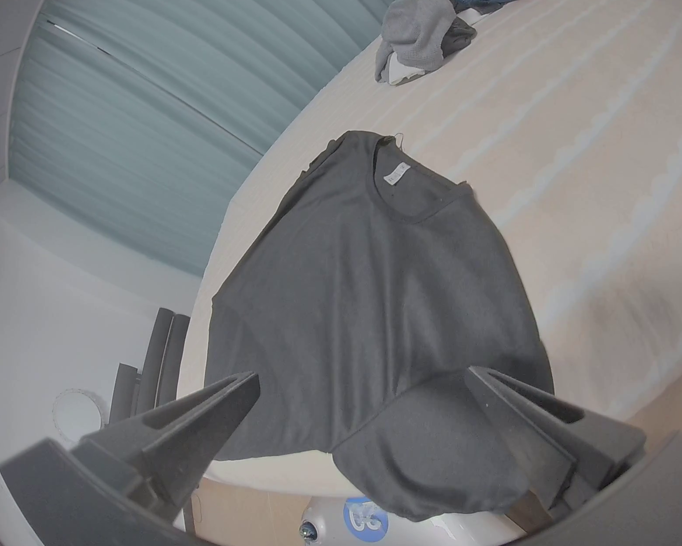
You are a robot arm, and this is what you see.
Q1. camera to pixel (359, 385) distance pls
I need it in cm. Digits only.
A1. 17.7

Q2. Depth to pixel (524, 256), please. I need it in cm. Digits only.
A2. 12.6

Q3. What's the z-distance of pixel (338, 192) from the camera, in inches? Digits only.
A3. 13.0

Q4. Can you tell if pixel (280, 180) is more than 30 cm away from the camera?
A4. Yep.

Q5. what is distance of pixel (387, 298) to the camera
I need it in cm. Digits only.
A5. 19.4

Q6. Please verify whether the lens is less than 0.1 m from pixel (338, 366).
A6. Nope.

